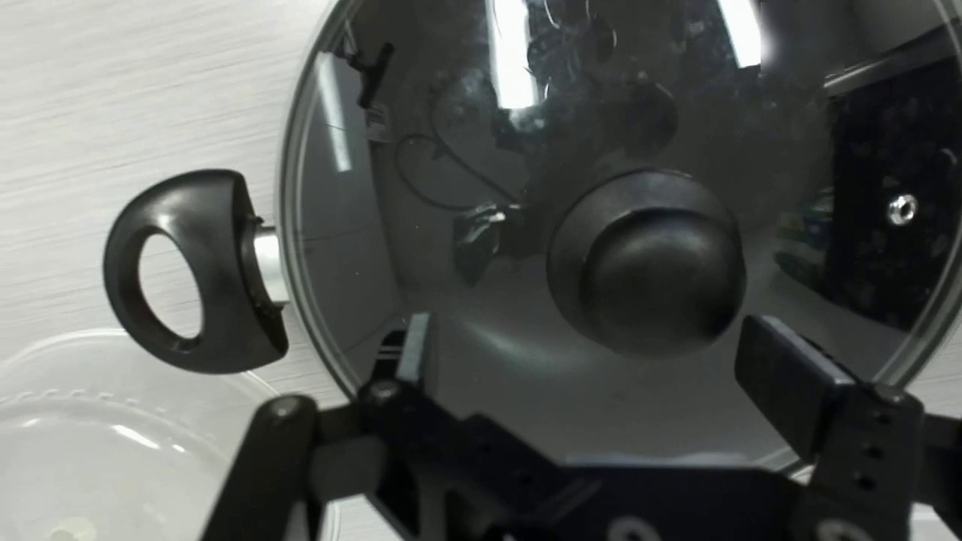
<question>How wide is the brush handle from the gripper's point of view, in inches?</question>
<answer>I don't see the brush handle anywhere in the frame.</answer>
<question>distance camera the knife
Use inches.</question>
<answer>This image doesn't seem to have a knife in it.</answer>
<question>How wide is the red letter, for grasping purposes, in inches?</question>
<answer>I'd need a view that shows the red letter, and this one doesn't.</answer>
